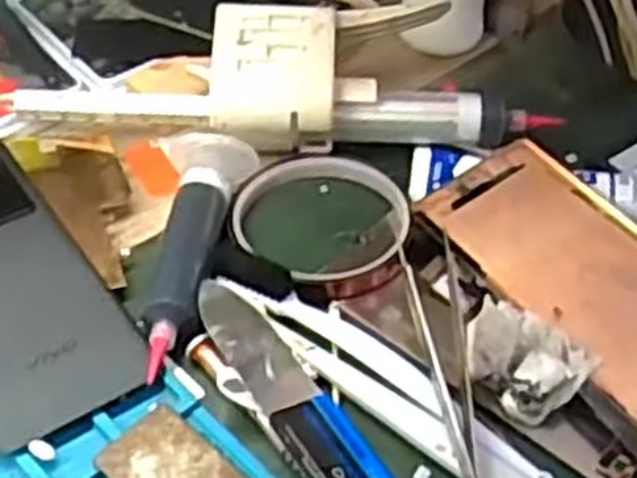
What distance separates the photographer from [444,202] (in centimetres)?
47.8

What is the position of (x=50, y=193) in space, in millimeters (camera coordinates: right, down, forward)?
(-127, -21, 483)

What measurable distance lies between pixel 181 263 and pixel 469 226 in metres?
0.133

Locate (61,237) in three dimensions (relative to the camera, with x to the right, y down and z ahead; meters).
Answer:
(-0.116, -0.001, 0.459)

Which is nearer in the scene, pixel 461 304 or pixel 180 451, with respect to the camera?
pixel 180 451

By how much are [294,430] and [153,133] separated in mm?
205

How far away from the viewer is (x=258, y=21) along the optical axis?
1.650 ft

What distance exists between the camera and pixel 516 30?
23.31 inches

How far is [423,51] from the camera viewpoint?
23.34 inches

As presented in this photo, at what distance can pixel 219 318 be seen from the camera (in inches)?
16.50

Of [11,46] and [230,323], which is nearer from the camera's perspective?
[230,323]

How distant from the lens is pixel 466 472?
0.383 metres

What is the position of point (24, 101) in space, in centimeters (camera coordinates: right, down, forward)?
(-14.6, -6.8, 50.7)

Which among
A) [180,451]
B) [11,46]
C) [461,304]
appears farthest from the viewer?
[11,46]

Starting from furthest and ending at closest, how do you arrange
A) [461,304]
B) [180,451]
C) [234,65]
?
[234,65] > [461,304] > [180,451]

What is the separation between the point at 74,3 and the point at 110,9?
31 mm

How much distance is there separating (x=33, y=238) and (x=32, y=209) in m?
0.017

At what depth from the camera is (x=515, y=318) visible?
0.423 meters

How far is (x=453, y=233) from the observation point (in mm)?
467

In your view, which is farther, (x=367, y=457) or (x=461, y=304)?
(x=461, y=304)

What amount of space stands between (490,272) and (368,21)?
152 mm

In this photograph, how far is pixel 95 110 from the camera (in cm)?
50.9

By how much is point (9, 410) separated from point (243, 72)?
0.193 meters
